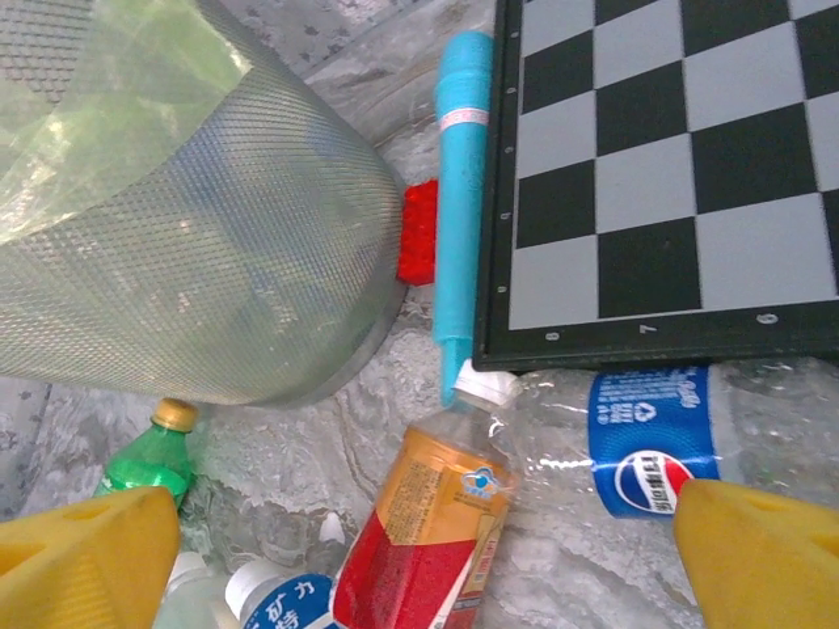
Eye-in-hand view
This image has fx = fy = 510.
**If a crop box centered on the green bottle at (152, 461) were slid until it was centered on the Pepsi bottle at (619, 438), would it slide right or left?**
right

**Which side of the Pepsi bottle at (619, 438) would I tap, right or left as seen in the image, to move it farther from the green bottle at (152, 461)?**
left

**The checkerboard at (662, 216) would end up on which side, left or right, if the picture were turned through 180°?**
left

